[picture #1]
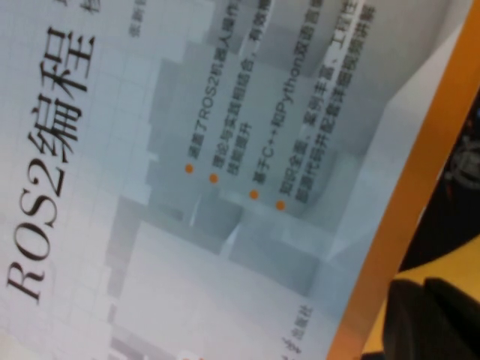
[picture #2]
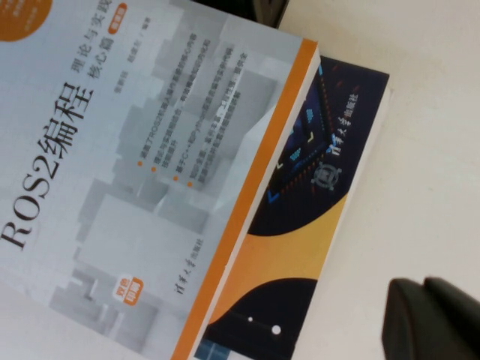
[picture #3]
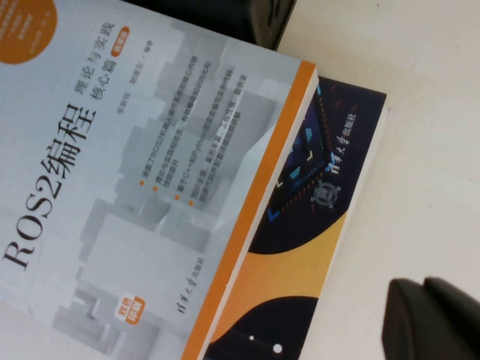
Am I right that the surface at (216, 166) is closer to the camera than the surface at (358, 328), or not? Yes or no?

yes

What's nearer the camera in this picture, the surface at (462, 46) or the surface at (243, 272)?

surface at (243, 272)

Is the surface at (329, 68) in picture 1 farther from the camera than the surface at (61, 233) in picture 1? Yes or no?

no

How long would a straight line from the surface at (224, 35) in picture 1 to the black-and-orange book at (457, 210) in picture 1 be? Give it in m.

0.084

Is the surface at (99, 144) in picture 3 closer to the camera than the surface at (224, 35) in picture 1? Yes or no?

no

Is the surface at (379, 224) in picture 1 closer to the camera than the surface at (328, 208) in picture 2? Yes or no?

yes

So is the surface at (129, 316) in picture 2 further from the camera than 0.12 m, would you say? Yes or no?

yes

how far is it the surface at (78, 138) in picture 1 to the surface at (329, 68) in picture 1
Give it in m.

0.083

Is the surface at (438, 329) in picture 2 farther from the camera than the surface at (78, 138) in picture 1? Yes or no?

no

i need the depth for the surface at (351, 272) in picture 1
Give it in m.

0.125

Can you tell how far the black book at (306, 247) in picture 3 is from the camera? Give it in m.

0.253

